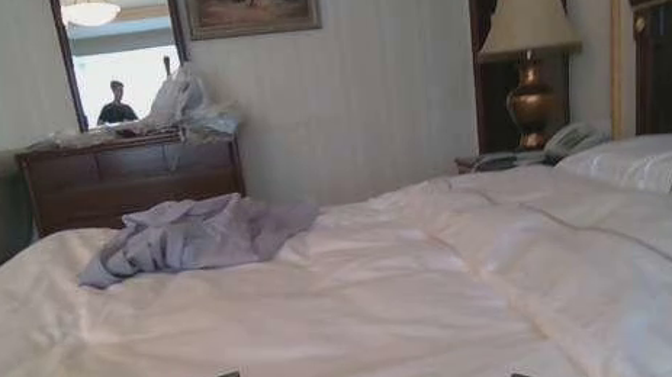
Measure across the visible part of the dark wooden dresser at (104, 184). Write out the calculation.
Physical span ~ 112.3 cm
Opposite edges: (30, 194), (239, 167)
Span in the image = sqrt((239 - 30)**2 + (194 - 167)**2) = 211 px
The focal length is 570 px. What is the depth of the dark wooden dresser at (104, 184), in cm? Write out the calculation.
Depth = focal length * physical span / span in the image = 570 * 112.3 / 211 = 303.4 cm
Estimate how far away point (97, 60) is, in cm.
335.9
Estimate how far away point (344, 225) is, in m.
1.534
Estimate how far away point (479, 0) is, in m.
3.487
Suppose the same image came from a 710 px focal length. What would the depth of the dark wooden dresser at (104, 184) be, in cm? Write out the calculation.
Depth = focal length * physical span / span in the image = 710 * 112.3 / 211 = 377.9 cm
